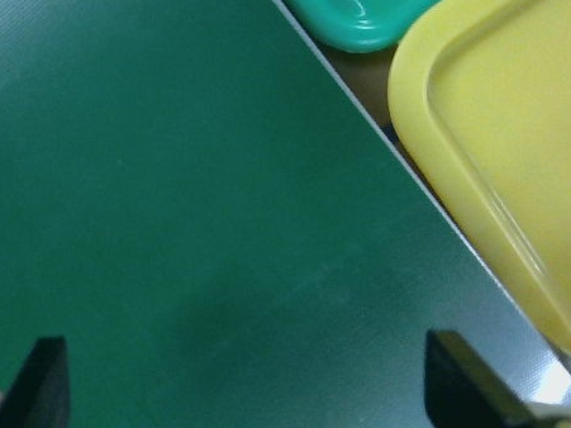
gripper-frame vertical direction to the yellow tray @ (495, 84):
up
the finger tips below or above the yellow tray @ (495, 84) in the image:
below
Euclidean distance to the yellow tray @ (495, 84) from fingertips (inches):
6
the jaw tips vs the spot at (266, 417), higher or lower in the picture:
higher
